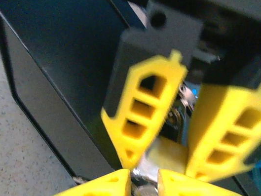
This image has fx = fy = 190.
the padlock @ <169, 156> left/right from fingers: 0.5 inches right.
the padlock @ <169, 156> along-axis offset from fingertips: 0.3 inches.
